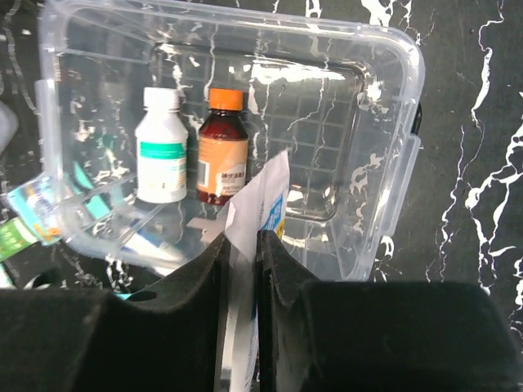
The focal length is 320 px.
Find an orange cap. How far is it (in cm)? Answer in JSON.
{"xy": [222, 100], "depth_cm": 26.4}
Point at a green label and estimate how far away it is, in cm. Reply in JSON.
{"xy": [149, 150], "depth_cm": 27.5}
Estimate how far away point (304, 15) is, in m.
0.270
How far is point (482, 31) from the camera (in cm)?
25.7
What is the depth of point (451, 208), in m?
0.305
